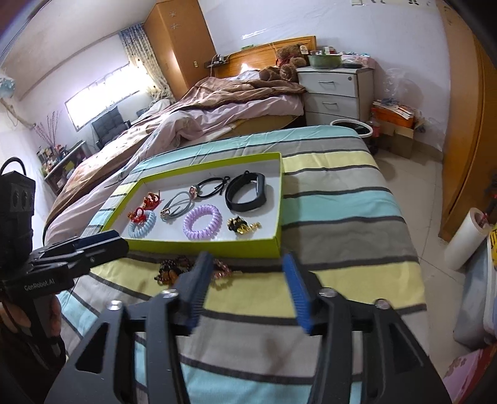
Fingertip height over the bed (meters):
0.05
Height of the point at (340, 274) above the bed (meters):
0.00
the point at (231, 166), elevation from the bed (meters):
0.02
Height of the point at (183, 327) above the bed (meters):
0.09
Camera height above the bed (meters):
0.16
